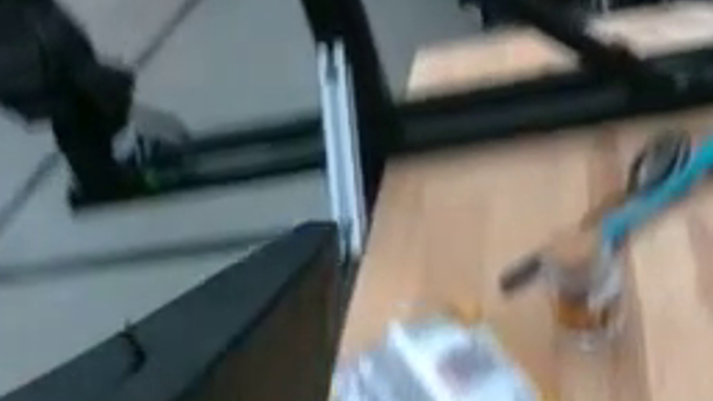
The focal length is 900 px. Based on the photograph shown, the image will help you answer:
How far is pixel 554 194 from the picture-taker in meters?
0.614

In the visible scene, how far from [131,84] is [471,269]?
36.4 cm

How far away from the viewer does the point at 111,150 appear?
0.771 m

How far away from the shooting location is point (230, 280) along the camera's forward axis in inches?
3.49

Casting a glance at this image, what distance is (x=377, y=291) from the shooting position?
0.595 m

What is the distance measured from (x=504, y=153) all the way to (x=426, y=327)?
22.6cm

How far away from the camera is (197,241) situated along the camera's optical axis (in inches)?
90.59

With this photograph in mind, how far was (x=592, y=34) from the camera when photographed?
628 millimetres

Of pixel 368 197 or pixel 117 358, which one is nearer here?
pixel 117 358

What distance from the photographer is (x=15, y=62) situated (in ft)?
2.284

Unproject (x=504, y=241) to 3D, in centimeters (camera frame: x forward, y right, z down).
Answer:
(59.4, 10.0, 2.7)

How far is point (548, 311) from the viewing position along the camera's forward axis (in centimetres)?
52.8

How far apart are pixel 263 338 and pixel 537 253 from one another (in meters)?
0.508

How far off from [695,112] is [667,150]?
0.195 ft

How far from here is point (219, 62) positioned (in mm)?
3187

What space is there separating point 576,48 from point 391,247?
196 mm

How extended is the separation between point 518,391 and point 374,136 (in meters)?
0.297

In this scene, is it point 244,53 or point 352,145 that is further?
point 244,53

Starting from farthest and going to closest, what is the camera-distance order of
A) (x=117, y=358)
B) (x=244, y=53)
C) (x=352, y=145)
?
1. (x=244, y=53)
2. (x=352, y=145)
3. (x=117, y=358)

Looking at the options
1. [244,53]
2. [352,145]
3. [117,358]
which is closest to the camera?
[117,358]

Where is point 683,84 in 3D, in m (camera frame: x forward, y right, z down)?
(0.632, 0.243, -0.085)

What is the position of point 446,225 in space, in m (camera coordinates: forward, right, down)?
(0.628, 0.065, 0.017)
